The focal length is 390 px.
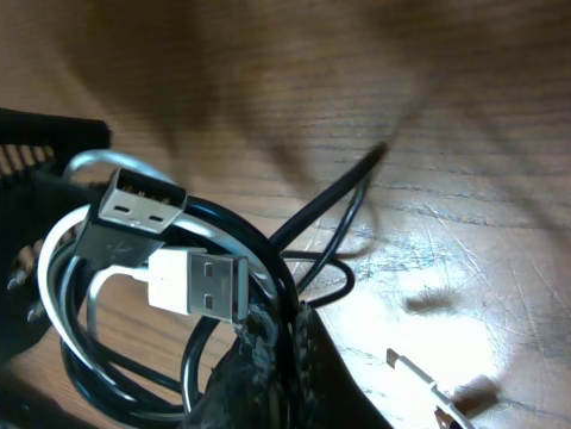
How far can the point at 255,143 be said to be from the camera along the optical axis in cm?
18.6

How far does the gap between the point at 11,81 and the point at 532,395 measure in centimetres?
34.6

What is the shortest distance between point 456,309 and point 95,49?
230 millimetres

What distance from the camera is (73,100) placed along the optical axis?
9.21 inches

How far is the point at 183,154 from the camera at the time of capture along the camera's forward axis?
0.681ft

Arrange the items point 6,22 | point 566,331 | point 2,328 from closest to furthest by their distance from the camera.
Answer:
point 2,328
point 566,331
point 6,22

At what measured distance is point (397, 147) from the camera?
15.7 centimetres

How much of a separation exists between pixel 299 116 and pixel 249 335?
0.115 m

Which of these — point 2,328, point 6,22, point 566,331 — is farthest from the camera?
point 6,22

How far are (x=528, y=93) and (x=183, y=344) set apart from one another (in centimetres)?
23.1

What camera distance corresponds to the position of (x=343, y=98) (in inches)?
6.36

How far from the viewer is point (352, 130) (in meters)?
0.164

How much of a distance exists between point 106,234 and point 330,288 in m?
0.114

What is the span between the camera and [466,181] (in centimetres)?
15.0

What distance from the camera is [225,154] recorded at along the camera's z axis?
0.195 m

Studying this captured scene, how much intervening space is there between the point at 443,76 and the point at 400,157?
3.4 cm

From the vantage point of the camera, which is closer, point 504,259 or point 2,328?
point 2,328

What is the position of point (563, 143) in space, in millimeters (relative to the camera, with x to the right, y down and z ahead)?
(95, -24, 133)

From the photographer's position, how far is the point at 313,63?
163mm

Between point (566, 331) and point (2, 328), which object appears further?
point (566, 331)

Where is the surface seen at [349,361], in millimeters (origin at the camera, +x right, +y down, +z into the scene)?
(32, 75, 198)

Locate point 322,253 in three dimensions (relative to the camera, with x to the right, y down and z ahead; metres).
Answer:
(0.018, 0.019, 0.186)
